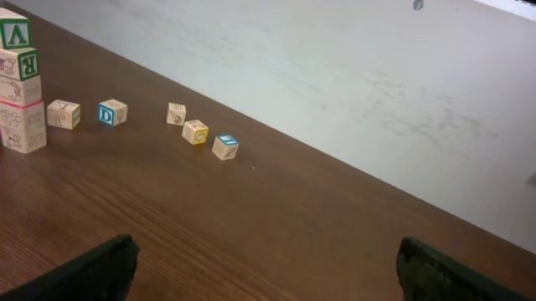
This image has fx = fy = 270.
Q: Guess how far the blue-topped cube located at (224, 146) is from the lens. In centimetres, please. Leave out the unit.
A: 45.0
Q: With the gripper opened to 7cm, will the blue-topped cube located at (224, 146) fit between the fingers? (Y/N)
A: Y
